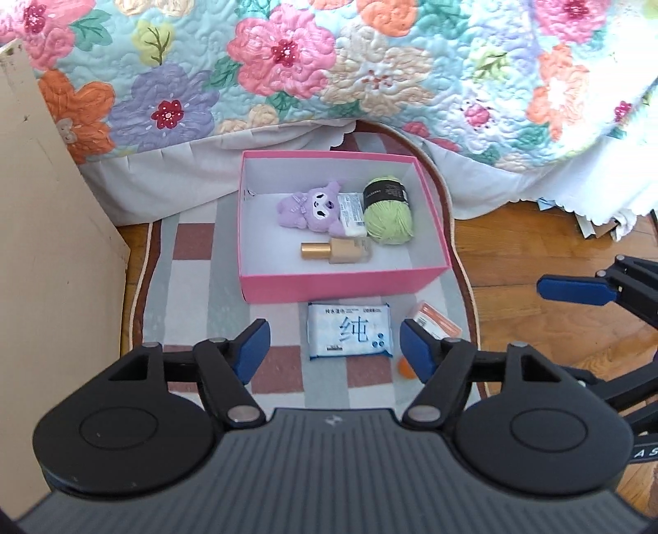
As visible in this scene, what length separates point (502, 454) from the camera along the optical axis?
0.044m

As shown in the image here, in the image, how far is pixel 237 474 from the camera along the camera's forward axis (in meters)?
0.043

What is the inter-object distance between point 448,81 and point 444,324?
353 millimetres

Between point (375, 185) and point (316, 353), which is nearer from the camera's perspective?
point (316, 353)

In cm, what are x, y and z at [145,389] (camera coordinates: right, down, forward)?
(-4.7, 3.4, 6.1)

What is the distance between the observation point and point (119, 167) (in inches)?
13.99

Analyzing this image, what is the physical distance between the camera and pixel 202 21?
0.282 meters

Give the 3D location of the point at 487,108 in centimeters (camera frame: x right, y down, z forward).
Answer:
(22.3, -20.9, 36.5)

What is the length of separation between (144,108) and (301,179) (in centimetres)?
27.5

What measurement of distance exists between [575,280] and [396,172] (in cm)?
39.0

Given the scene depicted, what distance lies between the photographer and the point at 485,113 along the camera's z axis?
37.3 centimetres

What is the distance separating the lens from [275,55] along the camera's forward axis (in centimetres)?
35.8

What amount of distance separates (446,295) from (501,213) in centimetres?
29.4

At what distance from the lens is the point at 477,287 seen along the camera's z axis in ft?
1.729

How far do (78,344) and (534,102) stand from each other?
2.181ft

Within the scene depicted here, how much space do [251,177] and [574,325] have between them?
0.754 m

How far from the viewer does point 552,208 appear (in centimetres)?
70.5

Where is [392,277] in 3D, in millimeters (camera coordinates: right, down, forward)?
(80, 32, 401)

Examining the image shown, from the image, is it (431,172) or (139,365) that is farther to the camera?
(431,172)

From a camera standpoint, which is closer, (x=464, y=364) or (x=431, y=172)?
(x=464, y=364)

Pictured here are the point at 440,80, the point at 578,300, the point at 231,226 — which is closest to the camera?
the point at 578,300

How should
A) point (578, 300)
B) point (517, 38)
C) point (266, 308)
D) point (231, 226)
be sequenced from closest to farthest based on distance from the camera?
point (578, 300) < point (517, 38) < point (266, 308) < point (231, 226)

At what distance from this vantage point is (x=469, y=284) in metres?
0.520
